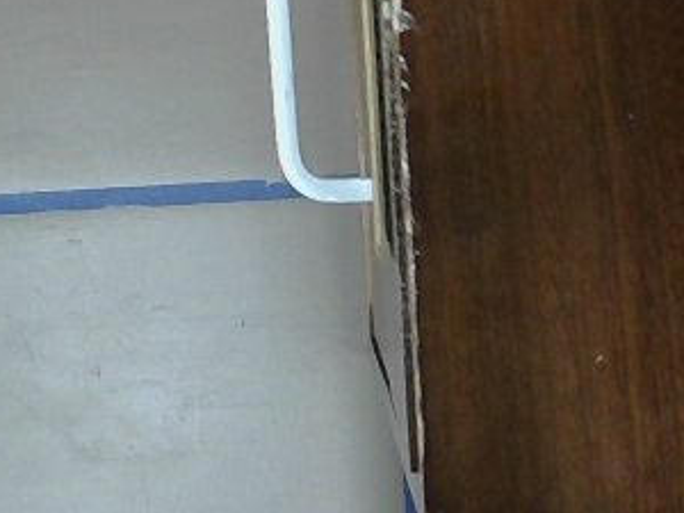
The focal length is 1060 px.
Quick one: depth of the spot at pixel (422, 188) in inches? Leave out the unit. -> 11.6
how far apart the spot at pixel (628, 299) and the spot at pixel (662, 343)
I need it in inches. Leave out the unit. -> 0.6
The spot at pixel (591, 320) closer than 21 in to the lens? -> yep
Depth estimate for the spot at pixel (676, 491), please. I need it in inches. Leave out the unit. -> 12.3
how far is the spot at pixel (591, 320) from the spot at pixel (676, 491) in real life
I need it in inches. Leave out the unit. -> 2.1
